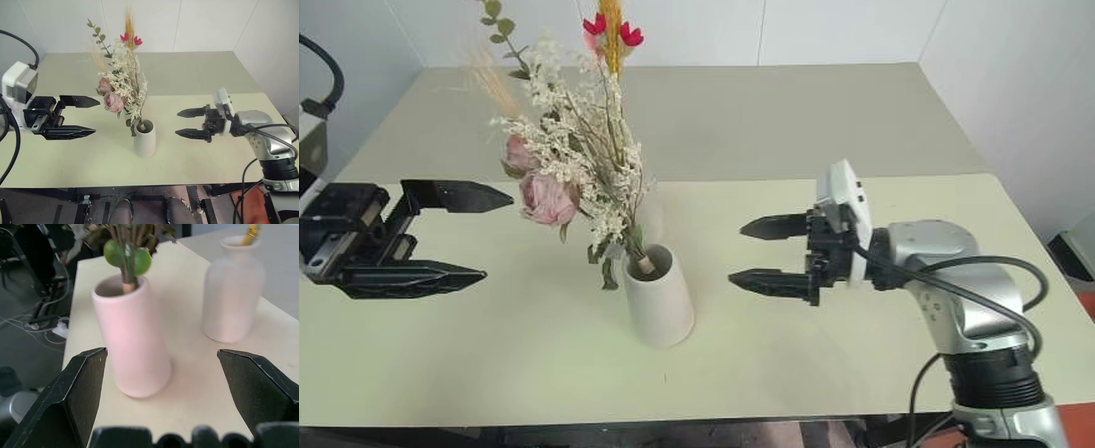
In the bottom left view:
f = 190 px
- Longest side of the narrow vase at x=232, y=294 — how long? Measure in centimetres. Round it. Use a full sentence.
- The estimated length of the narrow vase at x=232, y=294 is 13 centimetres.
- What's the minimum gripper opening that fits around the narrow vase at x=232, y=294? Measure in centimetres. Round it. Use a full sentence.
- The narrow vase at x=232, y=294 is approximately 8 centimetres in width.
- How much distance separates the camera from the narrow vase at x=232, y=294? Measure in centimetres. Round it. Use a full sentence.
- The camera is separated from the narrow vase at x=232, y=294 by 24 centimetres.
